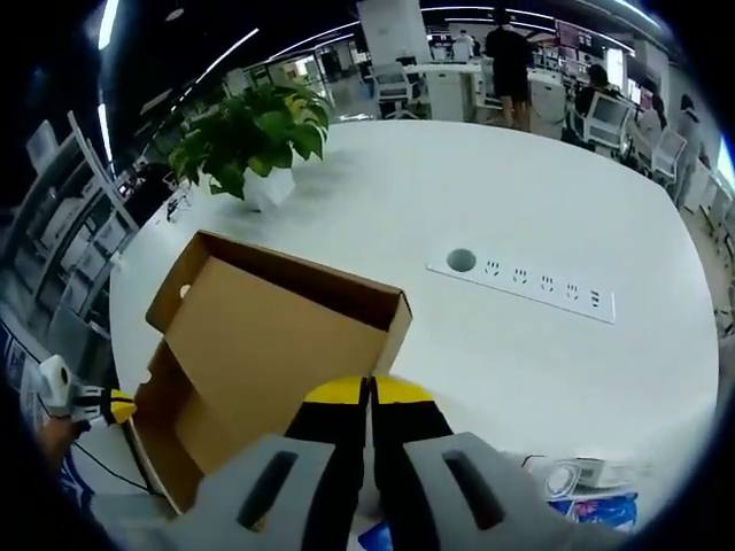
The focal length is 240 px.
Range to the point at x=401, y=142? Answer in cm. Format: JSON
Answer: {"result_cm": 60.4}
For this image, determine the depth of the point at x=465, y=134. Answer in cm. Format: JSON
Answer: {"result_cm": 57.3}
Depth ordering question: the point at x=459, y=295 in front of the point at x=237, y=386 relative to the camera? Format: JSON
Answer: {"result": false}
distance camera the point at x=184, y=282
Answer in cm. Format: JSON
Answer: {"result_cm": 25.6}
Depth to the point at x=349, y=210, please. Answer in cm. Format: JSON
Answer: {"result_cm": 45.0}
